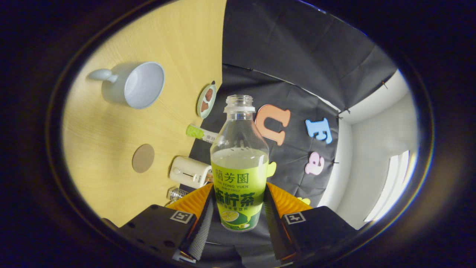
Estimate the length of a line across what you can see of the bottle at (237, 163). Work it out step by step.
Physical span ~ 6.0 cm
Opposite edges: (211, 163), (268, 163)
Span in the image = 268 - 211 = 57 px
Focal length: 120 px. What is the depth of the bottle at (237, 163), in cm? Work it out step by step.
Distance = focal length * physical span / span in the image = 120 * 6.0 / 57 = 12.6 cm
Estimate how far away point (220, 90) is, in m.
0.830
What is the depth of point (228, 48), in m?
0.665
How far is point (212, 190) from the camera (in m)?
0.134
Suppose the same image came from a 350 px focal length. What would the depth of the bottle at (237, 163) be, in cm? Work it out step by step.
Distance = focal length * physical span / span in the image = 350 * 6.0 / 57 = 36.8 cm
